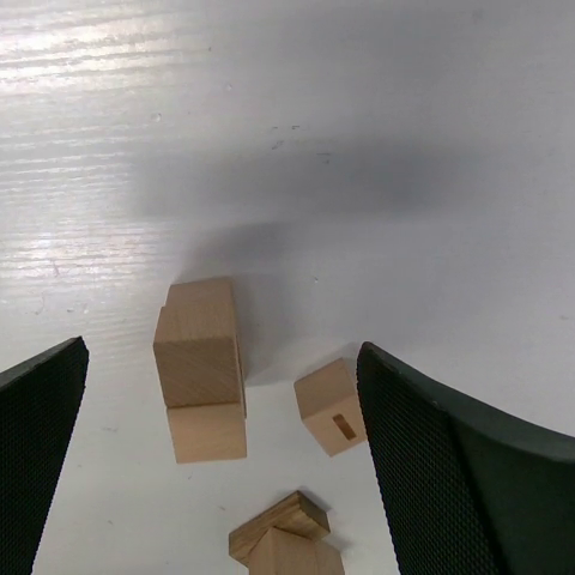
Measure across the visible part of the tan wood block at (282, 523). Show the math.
Actual span ≈ 6.3 cm
Opposite edges: (229, 543), (321, 510)
Span in pixels = √((321 - 229)² + (543 - 510)²) = 98 px
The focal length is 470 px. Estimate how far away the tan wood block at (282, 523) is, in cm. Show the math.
Depth = focal length · actual span / span in pixels = 470 · 6.3 / 98 = 30.2 cm
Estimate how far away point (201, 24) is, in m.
0.177
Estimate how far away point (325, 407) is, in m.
0.222
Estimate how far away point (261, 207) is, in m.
0.208
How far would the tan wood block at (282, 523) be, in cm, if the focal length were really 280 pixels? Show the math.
Depth = focal length · actual span / span in pixels = 280 · 6.3 / 98 = 18.0 cm
